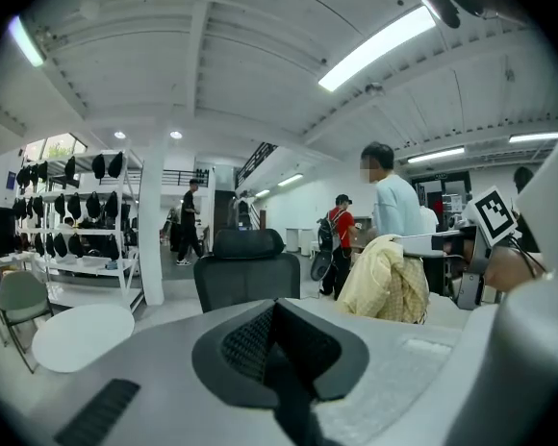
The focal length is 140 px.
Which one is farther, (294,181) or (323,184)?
(294,181)

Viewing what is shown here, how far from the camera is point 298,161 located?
3.834 m

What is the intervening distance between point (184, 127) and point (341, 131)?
275.5 cm

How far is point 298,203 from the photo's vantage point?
4.700 metres

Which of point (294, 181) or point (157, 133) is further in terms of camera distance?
point (294, 181)

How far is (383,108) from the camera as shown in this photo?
1583 millimetres

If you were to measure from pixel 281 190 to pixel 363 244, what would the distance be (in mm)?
3758

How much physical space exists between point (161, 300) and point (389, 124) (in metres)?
4.585

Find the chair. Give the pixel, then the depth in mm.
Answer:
(246,271), 671 mm

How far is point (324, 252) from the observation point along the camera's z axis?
212.8cm

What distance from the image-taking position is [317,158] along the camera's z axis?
11.670ft

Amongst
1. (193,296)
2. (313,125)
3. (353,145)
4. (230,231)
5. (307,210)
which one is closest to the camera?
(230,231)

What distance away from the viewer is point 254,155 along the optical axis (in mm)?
5609

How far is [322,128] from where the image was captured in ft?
7.047

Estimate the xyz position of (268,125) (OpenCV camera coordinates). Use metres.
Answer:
(-0.175, -1.754, 2.315)

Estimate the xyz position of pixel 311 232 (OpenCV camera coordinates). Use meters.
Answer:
(0.915, 0.259, 4.048)

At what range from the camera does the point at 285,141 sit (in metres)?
2.501

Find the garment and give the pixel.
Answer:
(385,281)

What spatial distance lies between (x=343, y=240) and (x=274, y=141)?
2.109 metres
